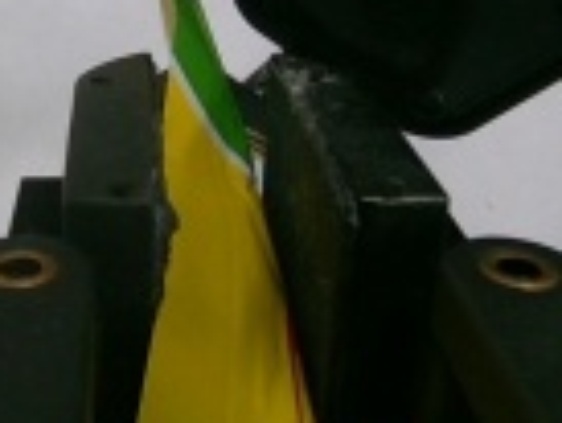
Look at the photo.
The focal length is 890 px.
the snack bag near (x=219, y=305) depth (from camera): 9.1 cm.
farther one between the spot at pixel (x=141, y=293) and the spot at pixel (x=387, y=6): The spot at pixel (x=387, y=6).
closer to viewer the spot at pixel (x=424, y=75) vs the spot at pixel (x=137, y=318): The spot at pixel (x=137, y=318).
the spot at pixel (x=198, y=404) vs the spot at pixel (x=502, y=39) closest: The spot at pixel (x=198, y=404).
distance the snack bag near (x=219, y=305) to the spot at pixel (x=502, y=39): 13.9 cm.
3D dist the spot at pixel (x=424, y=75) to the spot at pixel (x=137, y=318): 15.8 cm.
